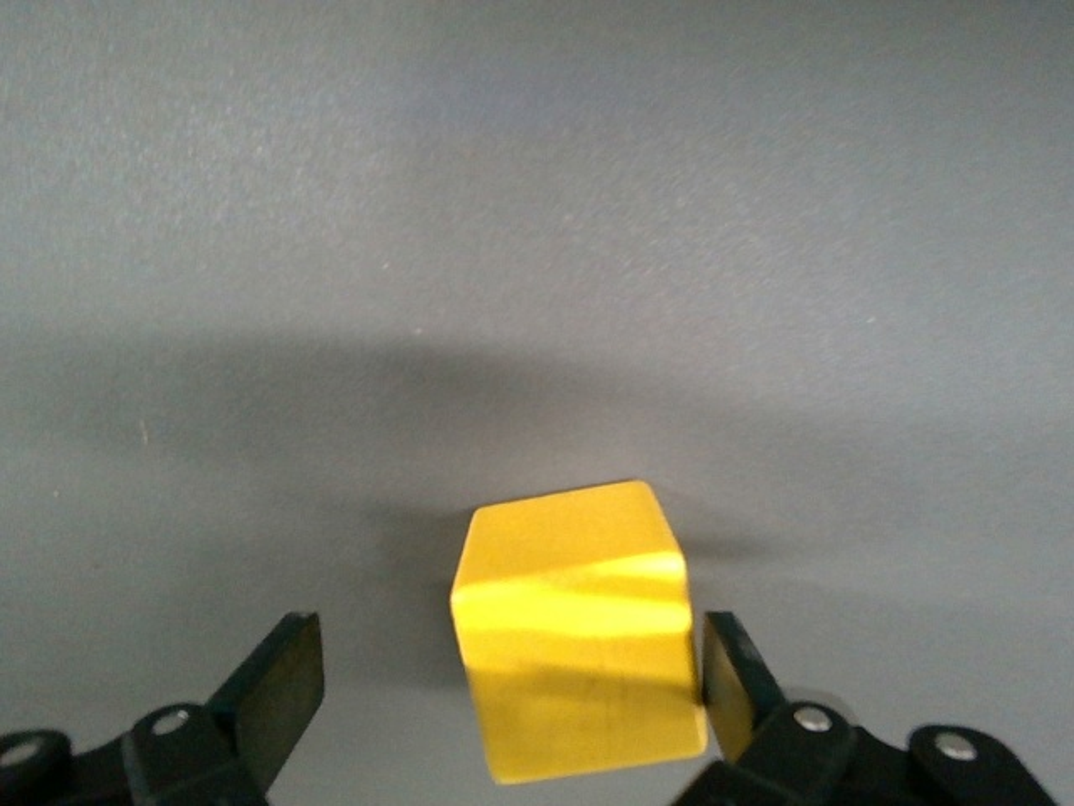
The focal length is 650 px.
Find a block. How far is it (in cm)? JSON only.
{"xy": [573, 617], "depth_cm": 12.9}
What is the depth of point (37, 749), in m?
0.097
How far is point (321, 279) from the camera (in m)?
0.166
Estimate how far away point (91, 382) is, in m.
0.170
